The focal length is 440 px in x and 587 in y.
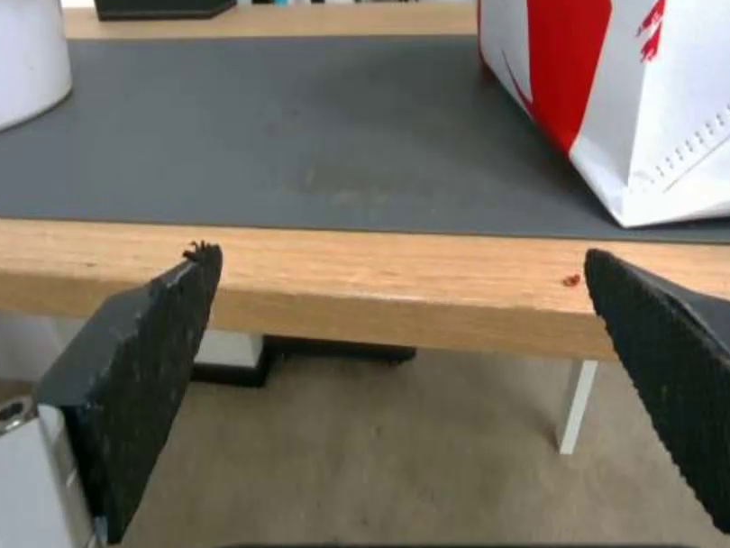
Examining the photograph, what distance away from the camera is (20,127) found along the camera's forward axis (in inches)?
15.69

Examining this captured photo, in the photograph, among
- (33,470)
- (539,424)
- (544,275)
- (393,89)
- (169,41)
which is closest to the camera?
(33,470)

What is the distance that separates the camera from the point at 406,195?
0.959 ft

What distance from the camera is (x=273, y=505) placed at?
100.1 cm

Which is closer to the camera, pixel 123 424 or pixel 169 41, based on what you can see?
pixel 123 424

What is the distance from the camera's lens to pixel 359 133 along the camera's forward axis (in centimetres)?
36.2

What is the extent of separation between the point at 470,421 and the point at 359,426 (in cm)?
28.9

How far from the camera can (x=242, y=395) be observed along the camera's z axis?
122.9cm

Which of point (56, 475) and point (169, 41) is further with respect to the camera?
point (169, 41)

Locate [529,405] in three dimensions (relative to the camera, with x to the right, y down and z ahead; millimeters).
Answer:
(437, 260, 1169)

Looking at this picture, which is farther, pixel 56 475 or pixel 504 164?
pixel 504 164

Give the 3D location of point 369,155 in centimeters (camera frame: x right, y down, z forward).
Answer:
(0.3, -6.8, 33.5)

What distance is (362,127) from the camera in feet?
1.217

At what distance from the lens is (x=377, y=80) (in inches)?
17.88

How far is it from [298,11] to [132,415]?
0.739 meters

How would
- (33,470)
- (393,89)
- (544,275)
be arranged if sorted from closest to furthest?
(33,470), (544,275), (393,89)

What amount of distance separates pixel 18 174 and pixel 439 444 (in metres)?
0.961

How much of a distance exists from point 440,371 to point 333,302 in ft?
3.503

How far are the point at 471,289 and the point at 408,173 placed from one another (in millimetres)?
104

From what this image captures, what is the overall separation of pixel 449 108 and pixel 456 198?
13.2 centimetres

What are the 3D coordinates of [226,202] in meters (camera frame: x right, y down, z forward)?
(-0.092, -0.036, 0.293)

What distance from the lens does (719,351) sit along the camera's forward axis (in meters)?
0.080

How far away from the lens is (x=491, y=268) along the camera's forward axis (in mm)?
240
